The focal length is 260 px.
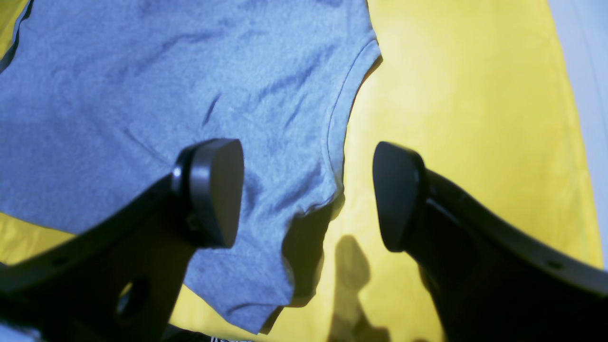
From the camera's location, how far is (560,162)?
0.786 feet

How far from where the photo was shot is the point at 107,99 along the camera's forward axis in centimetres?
35.0

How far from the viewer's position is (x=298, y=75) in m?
0.317

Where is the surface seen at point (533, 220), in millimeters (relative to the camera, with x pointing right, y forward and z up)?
(201, 228, -43)

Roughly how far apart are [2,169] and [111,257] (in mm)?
464

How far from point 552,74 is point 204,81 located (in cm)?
39.5

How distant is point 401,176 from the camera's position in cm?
8.8

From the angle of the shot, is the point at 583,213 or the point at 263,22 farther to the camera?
the point at 263,22

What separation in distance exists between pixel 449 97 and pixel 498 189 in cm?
10.7

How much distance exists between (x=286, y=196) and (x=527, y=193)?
0.220m

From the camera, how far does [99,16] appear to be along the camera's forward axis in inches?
16.19

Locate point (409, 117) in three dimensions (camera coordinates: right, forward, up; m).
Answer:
(0.111, 0.278, 0.057)

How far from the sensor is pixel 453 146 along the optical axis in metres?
0.260

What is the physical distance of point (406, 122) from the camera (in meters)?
0.276

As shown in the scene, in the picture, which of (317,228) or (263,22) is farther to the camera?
(263,22)

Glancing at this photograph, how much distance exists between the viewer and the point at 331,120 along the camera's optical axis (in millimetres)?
279

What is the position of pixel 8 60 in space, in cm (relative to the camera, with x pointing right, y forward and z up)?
(-48.8, 41.7, 18.3)

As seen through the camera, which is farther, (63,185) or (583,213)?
(63,185)

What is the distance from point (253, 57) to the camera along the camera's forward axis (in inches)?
13.26

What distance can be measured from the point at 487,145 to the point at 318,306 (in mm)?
223

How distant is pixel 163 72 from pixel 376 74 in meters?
0.280
